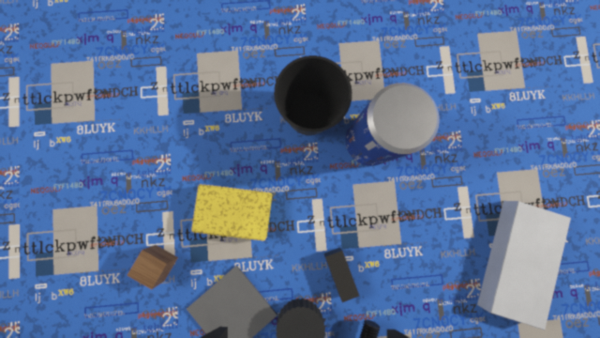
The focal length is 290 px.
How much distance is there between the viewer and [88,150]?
373 millimetres

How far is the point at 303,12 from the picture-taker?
15.51 inches

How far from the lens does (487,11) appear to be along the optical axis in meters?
0.399

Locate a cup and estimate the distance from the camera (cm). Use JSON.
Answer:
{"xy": [312, 94], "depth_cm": 38.0}

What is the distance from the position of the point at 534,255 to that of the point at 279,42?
414 mm

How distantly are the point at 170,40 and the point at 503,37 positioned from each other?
1.487ft

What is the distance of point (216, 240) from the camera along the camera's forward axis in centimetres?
36.6

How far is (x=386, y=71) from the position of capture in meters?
0.389

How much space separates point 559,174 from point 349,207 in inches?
11.10

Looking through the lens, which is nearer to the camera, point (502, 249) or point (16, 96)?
point (502, 249)

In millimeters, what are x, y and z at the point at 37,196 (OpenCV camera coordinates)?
(-332, 35, 367)

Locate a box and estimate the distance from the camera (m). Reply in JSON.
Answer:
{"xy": [524, 263], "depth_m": 0.345}

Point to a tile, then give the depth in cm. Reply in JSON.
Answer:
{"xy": [232, 307], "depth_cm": 35.5}

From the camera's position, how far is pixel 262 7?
1.291 feet

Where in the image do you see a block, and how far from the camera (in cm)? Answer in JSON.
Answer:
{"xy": [341, 274], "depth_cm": 34.5}

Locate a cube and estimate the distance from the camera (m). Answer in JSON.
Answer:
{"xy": [152, 266], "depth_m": 0.330}

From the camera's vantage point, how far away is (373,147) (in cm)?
28.0

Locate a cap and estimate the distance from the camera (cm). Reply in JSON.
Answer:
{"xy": [300, 320], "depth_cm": 33.4}

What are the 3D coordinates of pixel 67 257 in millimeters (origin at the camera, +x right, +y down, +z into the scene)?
(-291, 111, 361)

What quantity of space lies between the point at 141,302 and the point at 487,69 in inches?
21.37

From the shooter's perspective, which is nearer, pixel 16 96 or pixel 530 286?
pixel 530 286

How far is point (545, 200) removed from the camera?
379 millimetres
